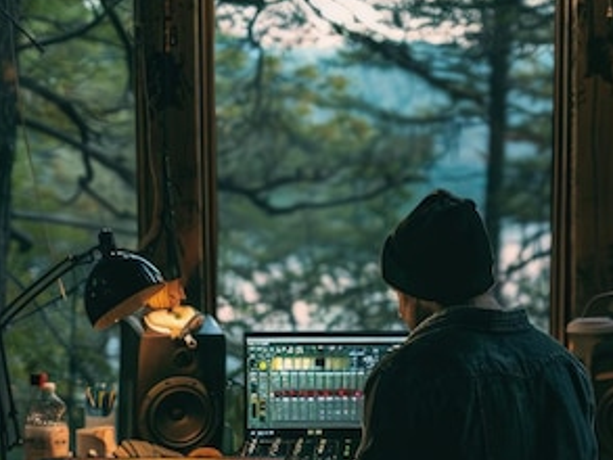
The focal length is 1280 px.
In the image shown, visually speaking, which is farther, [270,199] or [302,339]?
[270,199]

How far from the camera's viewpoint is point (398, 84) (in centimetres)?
734

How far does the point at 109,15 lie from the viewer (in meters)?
4.93

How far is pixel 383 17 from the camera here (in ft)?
20.1

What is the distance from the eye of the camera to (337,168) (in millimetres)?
7851

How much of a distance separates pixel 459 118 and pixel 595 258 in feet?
11.6

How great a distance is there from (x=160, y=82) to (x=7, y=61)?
1.25m

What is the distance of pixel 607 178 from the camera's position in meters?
3.68

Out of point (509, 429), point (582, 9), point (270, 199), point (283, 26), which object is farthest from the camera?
point (270, 199)

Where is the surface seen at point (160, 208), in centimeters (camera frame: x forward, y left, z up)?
(377, 42, 6)

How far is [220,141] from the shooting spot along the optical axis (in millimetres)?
7562

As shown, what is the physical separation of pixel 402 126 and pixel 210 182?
387cm

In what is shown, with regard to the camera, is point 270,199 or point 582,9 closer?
point 582,9

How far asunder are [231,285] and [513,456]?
5.11m

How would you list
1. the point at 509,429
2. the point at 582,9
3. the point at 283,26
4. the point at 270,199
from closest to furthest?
the point at 509,429
the point at 582,9
the point at 283,26
the point at 270,199

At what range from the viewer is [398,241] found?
272 cm

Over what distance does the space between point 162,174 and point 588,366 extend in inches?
52.7

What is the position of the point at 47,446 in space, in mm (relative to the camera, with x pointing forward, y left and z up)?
(3499, 700, -587)

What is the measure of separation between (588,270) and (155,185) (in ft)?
4.23

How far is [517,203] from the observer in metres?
7.02

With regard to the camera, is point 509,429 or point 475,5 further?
point 475,5

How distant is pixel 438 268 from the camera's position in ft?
8.74

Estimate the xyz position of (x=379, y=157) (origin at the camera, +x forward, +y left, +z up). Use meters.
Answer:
(7.80, -0.45, 0.44)
